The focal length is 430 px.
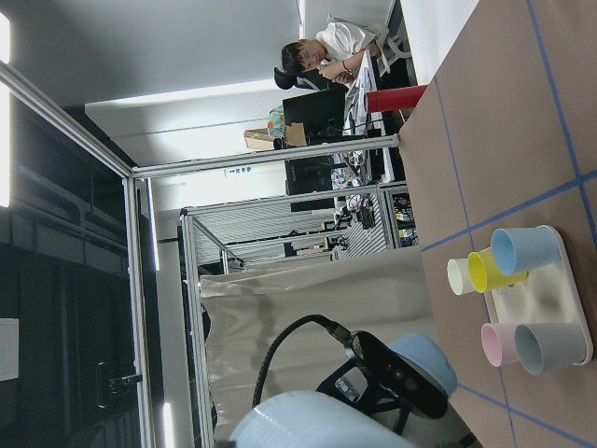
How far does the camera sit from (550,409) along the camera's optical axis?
0.77 m

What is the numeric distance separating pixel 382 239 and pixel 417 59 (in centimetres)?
88.5

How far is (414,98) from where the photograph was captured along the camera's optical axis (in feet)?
4.35

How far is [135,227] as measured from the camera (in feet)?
4.59

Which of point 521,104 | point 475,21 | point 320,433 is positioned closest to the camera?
point 320,433

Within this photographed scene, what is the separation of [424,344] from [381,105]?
103.5cm

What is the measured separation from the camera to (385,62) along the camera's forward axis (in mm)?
2449

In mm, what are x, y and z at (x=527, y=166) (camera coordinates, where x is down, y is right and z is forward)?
(-97, 393, 743)

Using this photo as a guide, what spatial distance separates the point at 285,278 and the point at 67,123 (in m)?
1.16

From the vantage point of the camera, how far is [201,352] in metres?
1.90

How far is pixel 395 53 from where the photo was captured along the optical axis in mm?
2499

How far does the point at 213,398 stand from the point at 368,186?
119.7 centimetres

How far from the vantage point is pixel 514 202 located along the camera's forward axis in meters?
0.80

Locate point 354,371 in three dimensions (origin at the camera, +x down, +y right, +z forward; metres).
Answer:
(0.132, 0.049, 0.381)

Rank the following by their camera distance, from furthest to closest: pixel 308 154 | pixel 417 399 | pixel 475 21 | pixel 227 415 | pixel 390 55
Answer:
pixel 390 55 → pixel 227 415 → pixel 308 154 → pixel 475 21 → pixel 417 399

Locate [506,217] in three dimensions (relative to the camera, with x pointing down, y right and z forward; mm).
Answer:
(-11, 401, 835)

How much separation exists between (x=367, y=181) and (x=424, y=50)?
943 millimetres

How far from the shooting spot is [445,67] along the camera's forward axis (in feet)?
3.34

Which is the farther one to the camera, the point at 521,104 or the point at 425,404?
the point at 521,104

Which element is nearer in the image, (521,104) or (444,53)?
(521,104)

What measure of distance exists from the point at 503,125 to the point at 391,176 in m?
1.26

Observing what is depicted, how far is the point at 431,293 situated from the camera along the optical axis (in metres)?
1.36

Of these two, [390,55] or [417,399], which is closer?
[417,399]
